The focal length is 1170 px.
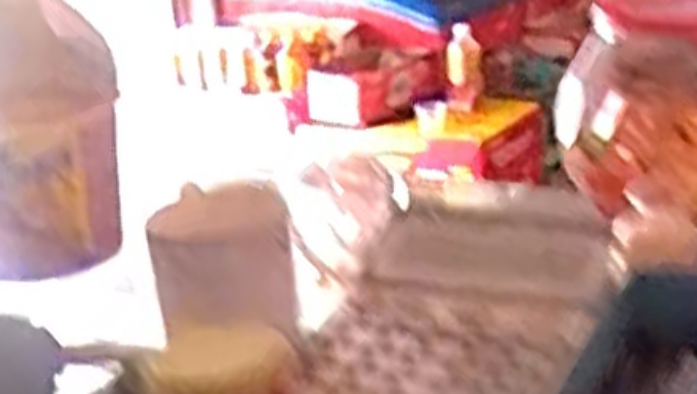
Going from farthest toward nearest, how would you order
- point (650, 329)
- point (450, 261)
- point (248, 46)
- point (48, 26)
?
point (248, 46), point (48, 26), point (450, 261), point (650, 329)

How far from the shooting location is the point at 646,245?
0.624 meters

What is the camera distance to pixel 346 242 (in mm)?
725

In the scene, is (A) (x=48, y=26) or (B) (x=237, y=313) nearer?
(B) (x=237, y=313)

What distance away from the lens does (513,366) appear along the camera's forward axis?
0.583 m

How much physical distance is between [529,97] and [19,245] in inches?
67.67

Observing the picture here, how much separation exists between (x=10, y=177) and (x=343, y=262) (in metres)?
0.230

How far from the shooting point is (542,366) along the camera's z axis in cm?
57.9

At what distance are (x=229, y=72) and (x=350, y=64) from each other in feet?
0.929

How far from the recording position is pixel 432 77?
2397 millimetres

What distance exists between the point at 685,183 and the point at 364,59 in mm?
1781

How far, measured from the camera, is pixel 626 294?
1.958 feet

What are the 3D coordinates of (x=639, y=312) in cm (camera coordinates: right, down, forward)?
(14.6, 5.8, 58.1)

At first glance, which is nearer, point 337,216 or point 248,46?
point 337,216

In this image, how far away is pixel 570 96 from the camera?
29.37 inches

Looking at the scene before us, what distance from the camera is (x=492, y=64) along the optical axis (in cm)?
253.6

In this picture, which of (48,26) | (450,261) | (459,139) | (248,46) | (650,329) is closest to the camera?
(650,329)

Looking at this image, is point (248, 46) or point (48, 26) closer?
point (48, 26)

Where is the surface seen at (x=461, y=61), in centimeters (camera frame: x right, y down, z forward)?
(22.2, -26.7, 230.9)

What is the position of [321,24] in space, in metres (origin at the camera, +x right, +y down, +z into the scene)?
(-0.056, -0.364, 2.499)

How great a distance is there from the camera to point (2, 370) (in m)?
0.545

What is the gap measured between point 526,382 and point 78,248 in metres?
0.359

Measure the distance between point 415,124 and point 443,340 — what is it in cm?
169.9
